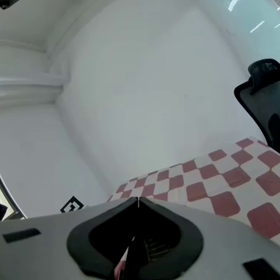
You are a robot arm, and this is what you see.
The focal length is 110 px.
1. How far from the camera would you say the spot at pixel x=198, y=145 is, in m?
1.038
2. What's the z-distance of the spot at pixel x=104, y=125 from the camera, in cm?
127.0
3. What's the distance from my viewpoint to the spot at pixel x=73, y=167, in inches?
52.7
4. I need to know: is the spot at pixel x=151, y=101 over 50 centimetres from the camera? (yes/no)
yes
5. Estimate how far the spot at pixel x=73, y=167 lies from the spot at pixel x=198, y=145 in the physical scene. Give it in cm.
153.8
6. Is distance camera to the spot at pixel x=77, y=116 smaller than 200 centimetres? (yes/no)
yes
